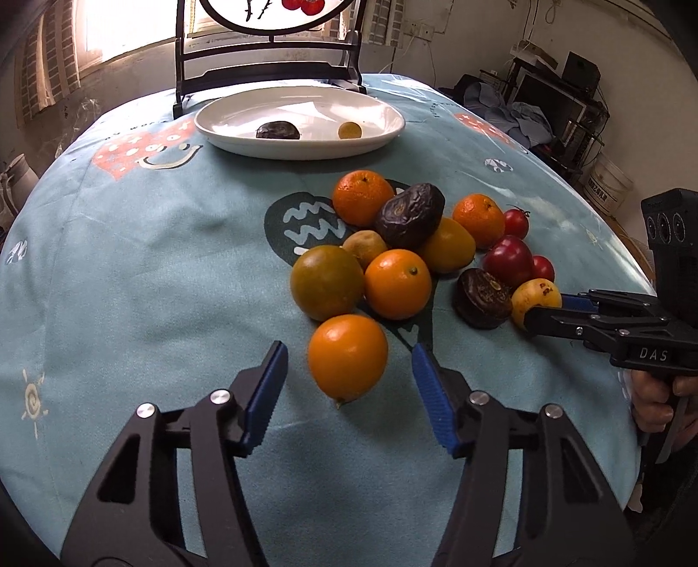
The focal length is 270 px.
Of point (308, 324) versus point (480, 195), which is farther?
point (480, 195)

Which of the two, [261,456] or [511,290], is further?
[511,290]

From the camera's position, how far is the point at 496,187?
27.5cm

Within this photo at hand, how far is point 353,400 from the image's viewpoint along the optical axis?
0.111m

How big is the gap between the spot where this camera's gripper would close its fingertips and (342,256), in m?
0.045

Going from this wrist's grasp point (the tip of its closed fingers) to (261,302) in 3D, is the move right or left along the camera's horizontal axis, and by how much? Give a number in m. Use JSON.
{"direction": "left", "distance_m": 0.049}

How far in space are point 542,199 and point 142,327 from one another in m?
0.432

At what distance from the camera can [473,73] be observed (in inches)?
42.05

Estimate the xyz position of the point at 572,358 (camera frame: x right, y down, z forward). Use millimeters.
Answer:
(172, 63, 146)

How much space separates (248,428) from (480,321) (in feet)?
0.446

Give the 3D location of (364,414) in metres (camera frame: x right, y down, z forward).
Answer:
(0.007, 0.065, 0.115)

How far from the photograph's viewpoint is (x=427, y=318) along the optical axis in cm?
15.4

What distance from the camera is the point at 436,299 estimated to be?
6.47 inches

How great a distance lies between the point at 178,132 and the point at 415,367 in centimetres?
37.1

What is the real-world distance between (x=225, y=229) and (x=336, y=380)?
0.131m

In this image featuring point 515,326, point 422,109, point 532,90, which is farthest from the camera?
point 532,90

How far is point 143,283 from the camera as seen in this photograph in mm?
133

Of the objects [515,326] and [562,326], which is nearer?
[562,326]

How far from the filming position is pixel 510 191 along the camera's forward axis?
27.6 centimetres

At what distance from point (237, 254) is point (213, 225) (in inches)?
1.33

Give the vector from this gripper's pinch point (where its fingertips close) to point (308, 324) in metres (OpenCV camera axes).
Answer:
(-0.022, -0.009, 0.010)

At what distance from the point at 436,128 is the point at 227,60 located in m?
0.923

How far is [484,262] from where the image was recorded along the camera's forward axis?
0.179 meters

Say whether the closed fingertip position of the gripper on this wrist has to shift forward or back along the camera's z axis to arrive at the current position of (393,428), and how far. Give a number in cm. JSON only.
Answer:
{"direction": "back", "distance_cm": 1.8}

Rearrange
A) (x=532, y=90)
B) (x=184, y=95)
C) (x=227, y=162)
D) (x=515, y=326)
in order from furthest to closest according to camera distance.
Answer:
1. (x=532, y=90)
2. (x=184, y=95)
3. (x=227, y=162)
4. (x=515, y=326)

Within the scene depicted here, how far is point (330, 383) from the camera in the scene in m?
0.104

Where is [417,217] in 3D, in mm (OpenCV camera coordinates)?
(37, -33, 142)
